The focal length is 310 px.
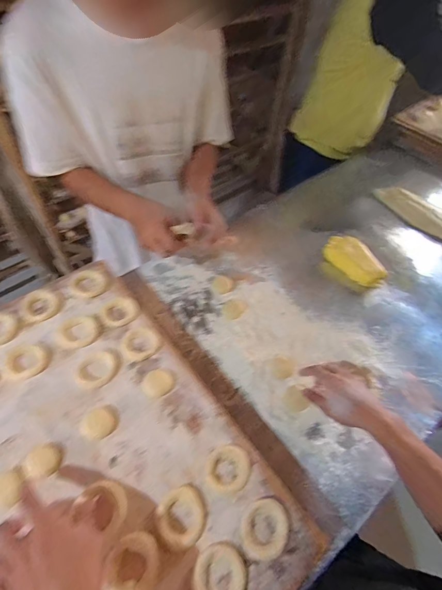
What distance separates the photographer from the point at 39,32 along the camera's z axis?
512mm

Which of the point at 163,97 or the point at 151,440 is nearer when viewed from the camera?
the point at 151,440

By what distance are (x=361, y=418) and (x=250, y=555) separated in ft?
0.76

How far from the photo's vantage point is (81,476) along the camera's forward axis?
430 millimetres

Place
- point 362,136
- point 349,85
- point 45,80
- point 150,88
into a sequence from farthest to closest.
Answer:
1. point 362,136
2. point 349,85
3. point 150,88
4. point 45,80

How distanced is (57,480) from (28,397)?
0.14 metres

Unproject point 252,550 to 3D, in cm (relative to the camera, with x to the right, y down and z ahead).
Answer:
(4.0, 32.5, 39.7)

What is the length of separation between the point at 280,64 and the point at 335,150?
1193mm

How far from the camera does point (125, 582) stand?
370 mm

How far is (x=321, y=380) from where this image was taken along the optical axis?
1.720 feet

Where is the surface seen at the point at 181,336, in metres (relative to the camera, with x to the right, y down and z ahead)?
(-0.080, 0.085, 0.637)

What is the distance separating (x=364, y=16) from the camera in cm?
79.8

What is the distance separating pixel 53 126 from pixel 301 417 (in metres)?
0.75

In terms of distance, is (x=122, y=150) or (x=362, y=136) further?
(x=362, y=136)

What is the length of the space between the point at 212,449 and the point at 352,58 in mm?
1061

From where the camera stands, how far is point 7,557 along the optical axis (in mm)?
321

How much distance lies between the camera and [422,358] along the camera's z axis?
25.88 inches

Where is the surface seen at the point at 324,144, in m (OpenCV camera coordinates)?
(0.366, -0.532, 1.105)

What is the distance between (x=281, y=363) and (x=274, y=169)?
2079 millimetres

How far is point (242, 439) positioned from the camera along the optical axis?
47.8 cm

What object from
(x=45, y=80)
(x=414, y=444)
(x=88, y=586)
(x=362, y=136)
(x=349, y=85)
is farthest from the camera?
(x=362, y=136)

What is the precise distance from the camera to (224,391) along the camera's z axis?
58.7 centimetres

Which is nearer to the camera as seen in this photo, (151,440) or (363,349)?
(151,440)
